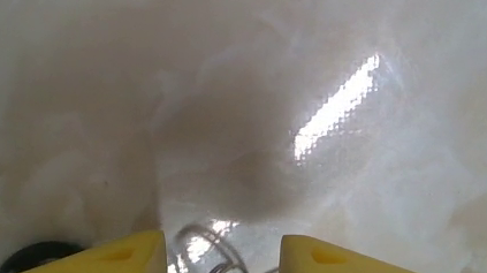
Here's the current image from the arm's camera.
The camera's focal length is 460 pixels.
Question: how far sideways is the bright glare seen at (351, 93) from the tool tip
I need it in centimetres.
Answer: right 3

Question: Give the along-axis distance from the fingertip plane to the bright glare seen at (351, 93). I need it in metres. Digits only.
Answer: 0.02

